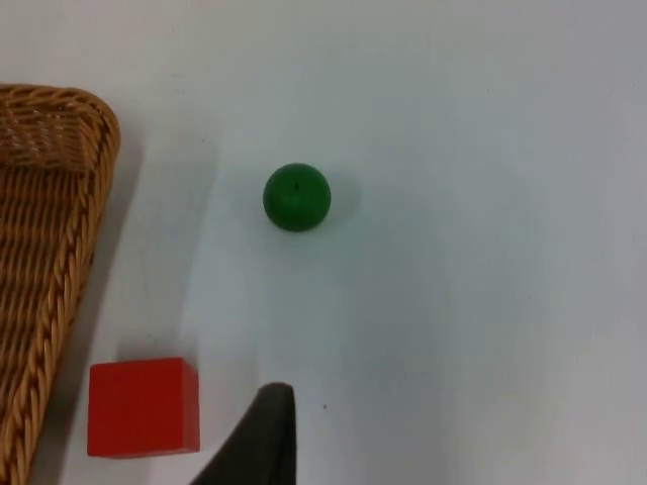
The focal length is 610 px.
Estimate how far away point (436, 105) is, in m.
0.454
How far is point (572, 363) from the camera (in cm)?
38.6
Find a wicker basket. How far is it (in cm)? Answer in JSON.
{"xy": [59, 133], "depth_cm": 39.4}
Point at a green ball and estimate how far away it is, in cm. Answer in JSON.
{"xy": [297, 191], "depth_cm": 38.8}
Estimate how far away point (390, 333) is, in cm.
39.2
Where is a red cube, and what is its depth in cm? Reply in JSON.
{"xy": [145, 411], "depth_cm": 32.6}
